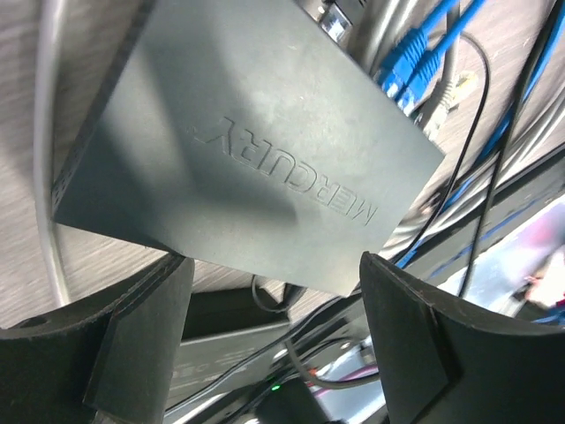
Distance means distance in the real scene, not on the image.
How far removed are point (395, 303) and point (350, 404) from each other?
60.3 centimetres

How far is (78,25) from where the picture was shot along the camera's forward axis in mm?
109

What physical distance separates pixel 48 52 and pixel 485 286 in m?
0.727

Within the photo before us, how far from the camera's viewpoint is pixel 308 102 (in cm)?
12.6

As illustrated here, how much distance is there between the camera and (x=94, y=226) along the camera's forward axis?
0.111 metres

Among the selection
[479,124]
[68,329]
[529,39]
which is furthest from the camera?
[479,124]

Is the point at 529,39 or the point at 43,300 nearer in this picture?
the point at 43,300

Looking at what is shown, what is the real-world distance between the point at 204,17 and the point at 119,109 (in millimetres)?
36

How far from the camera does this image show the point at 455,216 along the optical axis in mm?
358

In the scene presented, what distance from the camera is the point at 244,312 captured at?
24.3 cm

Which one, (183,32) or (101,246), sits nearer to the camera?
(183,32)

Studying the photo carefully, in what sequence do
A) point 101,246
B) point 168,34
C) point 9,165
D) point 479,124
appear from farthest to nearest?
point 479,124 → point 101,246 → point 9,165 → point 168,34

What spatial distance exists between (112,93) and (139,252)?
0.098m

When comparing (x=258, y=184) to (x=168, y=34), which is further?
(x=258, y=184)

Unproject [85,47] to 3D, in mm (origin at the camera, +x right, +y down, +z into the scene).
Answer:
(-66, -55, 113)

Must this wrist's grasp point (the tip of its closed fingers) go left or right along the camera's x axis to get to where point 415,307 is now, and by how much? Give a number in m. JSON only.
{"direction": "right", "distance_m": 0.037}

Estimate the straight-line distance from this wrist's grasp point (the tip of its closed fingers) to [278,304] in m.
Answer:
0.132

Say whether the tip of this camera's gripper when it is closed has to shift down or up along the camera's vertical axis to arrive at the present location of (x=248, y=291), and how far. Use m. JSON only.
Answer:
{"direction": "down", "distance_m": 0.037}

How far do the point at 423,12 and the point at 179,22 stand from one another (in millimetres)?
143

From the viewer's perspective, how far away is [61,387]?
0.200 feet

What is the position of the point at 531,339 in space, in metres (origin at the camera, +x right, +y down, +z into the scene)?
(0.035, 0.018, 0.048)

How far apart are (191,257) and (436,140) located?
0.697 feet

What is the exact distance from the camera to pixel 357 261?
0.188m

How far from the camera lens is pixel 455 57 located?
18.7 cm

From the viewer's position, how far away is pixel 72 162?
0.108m

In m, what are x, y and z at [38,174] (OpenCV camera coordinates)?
(-0.089, -0.014, 0.125)

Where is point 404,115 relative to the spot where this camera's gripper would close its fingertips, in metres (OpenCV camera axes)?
(0.057, -0.061, 0.002)
